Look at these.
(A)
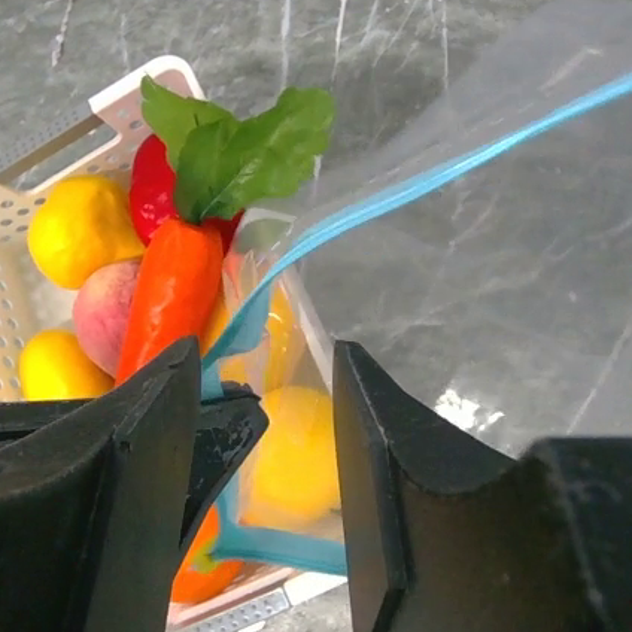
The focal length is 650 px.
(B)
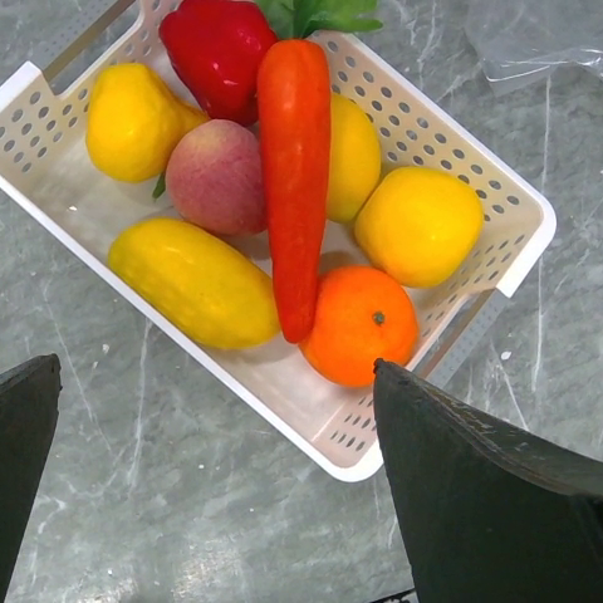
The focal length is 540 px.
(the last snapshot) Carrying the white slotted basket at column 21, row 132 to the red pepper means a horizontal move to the right in the frame.
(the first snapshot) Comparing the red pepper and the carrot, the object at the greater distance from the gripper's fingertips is the red pepper.
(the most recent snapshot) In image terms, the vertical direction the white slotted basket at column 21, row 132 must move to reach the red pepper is up.
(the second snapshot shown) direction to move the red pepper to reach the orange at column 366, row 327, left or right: right
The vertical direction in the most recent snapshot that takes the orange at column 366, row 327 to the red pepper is up.
